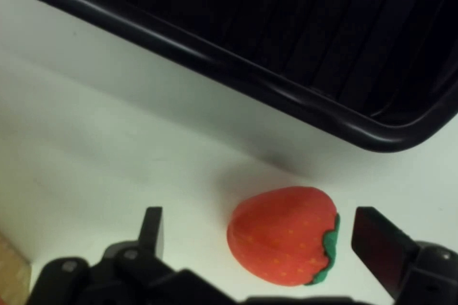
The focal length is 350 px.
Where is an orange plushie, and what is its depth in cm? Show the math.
Pixel: (280, 237)
Edges: (227, 228), (336, 241)
Span in pixels = √((336 − 227)² + (241 − 228)²) = 110 px
Physical span ≈ 5.1 cm
Distance = focal length × physical span / span in pixels = 350 × 5.1 / 110 = 16.2 cm
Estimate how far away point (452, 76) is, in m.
0.170
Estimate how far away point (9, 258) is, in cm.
18.5
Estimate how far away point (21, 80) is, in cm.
18.4
